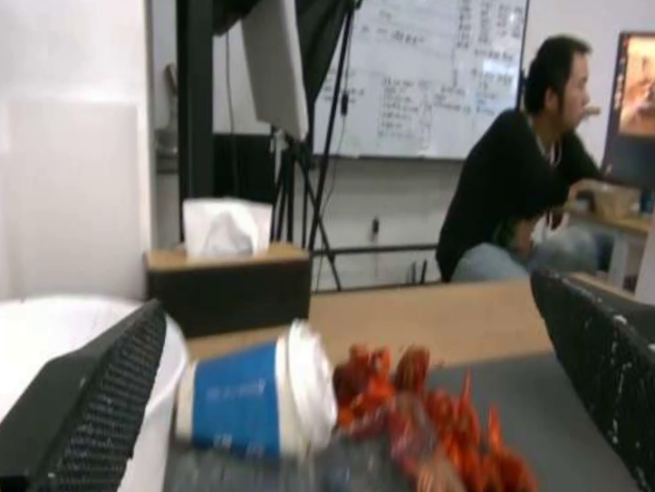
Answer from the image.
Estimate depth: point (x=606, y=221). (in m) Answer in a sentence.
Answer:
The distance between the camera and point (x=606, y=221) comes out to 1.58 metres.
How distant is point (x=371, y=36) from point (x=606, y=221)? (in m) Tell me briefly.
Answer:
Straight-line distance, point (x=606, y=221) to point (x=371, y=36): 1.53 metres.
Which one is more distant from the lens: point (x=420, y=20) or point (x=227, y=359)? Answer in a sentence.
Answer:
Between point (x=420, y=20) and point (x=227, y=359), the greater distance from the camera belongs to point (x=420, y=20).
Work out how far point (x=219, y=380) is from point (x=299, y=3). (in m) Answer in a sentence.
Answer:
The direct distance between point (x=219, y=380) and point (x=299, y=3) works out to 1.04 metres.
